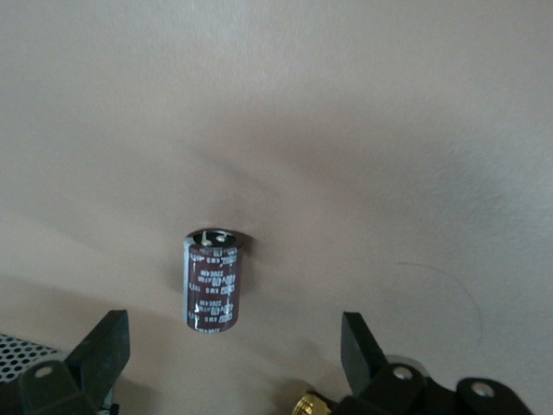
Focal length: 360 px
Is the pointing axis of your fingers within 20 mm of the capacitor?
No.

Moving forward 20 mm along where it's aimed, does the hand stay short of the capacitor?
No.

